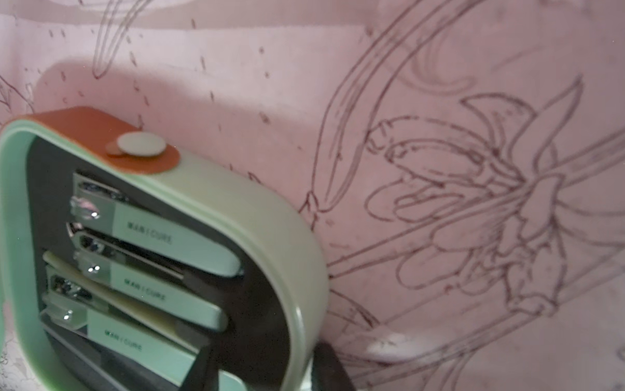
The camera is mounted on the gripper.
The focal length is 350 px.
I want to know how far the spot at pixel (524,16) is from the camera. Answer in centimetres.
About 6.2 centimetres.
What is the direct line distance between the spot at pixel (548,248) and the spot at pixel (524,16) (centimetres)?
About 4.0 centimetres, straight-line.
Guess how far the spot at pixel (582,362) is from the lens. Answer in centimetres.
7.8 centimetres.
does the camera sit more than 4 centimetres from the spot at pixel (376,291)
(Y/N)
Y.
